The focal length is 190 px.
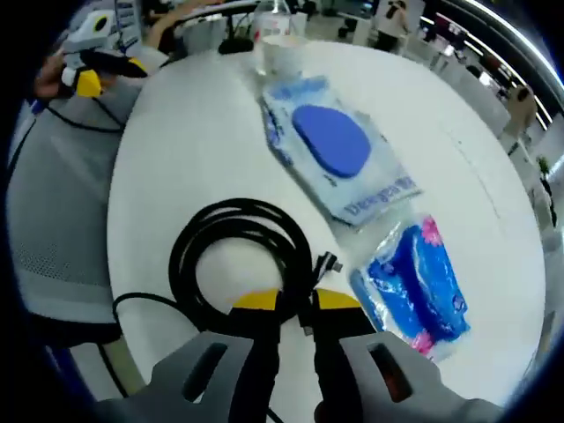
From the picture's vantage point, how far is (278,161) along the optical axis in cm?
17.6

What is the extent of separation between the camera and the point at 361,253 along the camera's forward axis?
14.3 centimetres

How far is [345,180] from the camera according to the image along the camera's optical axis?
16.3 centimetres

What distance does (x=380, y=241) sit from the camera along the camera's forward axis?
149mm

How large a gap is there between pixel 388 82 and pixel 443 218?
33.8 cm

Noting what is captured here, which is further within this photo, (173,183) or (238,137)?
(238,137)

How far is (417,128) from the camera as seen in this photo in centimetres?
23.9

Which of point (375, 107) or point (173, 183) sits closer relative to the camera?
point (173, 183)

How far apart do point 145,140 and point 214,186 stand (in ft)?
0.470

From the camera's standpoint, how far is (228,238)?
13.9cm

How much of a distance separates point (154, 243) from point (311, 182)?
0.492 ft

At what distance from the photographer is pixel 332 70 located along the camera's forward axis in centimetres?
30.0

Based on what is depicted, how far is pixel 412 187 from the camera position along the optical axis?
0.151 m

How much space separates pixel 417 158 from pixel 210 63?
0.437m

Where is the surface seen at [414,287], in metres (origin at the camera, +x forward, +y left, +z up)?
(0.117, -0.100, -0.066)

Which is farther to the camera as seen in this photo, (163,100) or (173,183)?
(163,100)

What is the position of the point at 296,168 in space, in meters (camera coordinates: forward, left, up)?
(0.164, -0.005, 0.034)

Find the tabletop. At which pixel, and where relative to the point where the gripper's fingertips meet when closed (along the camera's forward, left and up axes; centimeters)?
(189, 150), offset (4.8, 12.1, 11.7)
